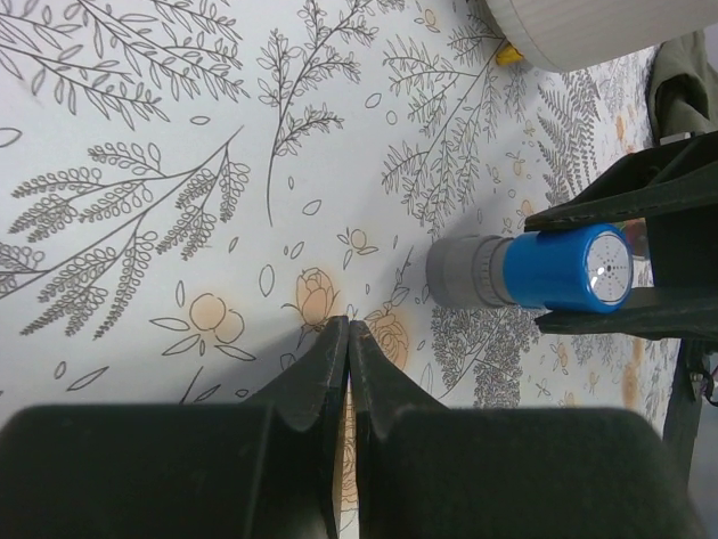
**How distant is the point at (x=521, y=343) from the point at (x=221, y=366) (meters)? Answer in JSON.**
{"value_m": 0.180}

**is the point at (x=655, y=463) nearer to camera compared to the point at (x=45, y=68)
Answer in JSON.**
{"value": true}

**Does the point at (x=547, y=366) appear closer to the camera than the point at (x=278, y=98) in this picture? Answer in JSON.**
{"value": false}

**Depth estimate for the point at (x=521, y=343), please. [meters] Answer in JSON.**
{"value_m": 0.250}

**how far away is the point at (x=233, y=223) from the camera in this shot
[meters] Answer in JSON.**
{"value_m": 0.132}

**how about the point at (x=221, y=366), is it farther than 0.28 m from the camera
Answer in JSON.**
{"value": false}

